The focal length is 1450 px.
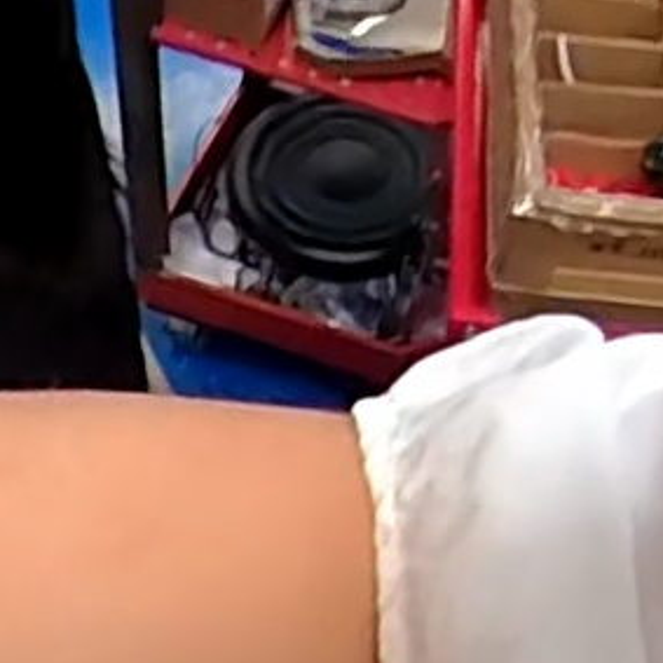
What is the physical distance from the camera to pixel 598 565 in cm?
22.8

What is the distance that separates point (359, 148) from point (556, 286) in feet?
3.256

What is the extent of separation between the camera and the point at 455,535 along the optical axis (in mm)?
234

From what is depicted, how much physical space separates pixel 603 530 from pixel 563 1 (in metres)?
1.007

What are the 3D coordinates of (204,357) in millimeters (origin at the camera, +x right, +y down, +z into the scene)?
(-175, 36, 2023)

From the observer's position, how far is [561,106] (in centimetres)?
106.4

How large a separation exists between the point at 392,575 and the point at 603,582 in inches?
1.49

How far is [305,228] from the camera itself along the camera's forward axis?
1.894 m

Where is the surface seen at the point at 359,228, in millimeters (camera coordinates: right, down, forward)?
(37, -133, 1905)

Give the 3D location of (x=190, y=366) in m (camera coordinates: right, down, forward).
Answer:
(-0.197, 0.050, 2.038)

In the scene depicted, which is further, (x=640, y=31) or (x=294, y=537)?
(x=640, y=31)

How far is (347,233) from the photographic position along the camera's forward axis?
190.9 centimetres

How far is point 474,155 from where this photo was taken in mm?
1107

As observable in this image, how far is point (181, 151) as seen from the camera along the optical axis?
2617 mm

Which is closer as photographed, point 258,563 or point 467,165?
point 258,563

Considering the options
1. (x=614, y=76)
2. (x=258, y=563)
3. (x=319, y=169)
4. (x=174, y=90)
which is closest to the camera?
(x=258, y=563)

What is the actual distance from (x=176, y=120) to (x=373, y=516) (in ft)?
7.750

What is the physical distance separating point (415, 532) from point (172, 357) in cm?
180.3

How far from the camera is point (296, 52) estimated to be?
169.6cm

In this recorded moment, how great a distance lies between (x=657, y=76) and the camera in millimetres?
1125

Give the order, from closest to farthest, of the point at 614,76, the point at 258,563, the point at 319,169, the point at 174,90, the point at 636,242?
the point at 258,563, the point at 636,242, the point at 614,76, the point at 319,169, the point at 174,90

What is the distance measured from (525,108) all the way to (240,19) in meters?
0.746

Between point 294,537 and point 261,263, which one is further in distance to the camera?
point 261,263
